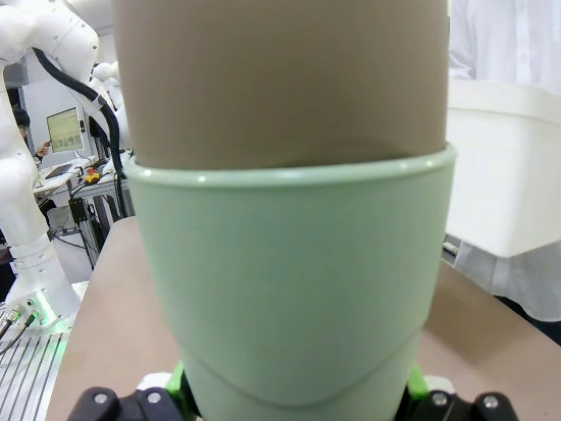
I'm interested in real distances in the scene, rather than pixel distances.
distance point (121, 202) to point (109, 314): 1.855 metres.
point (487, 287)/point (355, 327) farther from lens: Point (487, 287).
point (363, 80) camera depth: 0.051 metres.
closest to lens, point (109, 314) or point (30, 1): Point (109, 314).
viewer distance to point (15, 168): 0.625 metres.
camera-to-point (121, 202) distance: 2.212 metres.
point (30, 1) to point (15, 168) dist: 3.961 metres.
